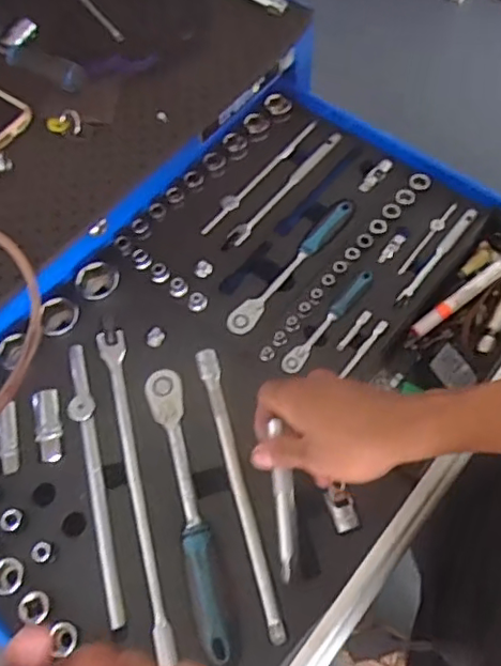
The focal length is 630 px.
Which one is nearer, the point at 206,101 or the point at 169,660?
the point at 169,660

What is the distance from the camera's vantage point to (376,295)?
23.91 inches

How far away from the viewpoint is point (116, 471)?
0.553m

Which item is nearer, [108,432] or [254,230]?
[108,432]

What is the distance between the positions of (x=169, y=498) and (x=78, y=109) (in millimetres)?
380

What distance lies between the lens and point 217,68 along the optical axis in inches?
25.22

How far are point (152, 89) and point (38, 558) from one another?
0.446m

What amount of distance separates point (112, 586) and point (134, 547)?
0.033m

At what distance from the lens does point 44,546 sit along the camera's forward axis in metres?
0.512

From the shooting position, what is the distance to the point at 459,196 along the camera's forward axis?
644 mm

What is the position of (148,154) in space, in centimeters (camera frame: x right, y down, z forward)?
(-9.9, -17.3, 60.2)

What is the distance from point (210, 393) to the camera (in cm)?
57.5

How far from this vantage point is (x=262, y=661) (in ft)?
1.575

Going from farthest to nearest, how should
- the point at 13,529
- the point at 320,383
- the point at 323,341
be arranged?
the point at 323,341 > the point at 13,529 > the point at 320,383

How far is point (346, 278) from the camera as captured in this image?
613 millimetres

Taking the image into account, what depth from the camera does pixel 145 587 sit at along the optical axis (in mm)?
512

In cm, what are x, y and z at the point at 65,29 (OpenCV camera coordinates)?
(-20.5, -33.8, 68.5)

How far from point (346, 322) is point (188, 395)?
0.163m

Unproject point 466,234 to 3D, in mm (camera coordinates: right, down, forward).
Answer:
(220, -101, 639)

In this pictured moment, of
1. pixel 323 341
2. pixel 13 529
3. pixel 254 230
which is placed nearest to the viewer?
pixel 13 529

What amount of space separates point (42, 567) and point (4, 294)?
0.746 ft

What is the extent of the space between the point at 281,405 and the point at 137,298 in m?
0.207

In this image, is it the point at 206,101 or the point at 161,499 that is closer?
the point at 161,499
